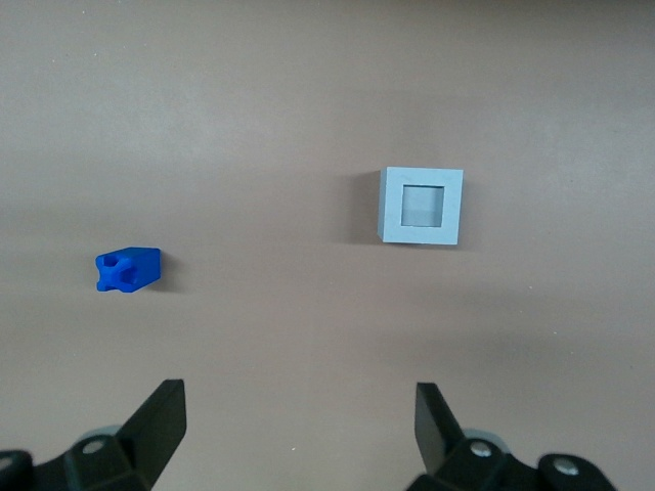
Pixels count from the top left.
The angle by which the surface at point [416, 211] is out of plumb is 86 degrees.
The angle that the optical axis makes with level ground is 82 degrees.
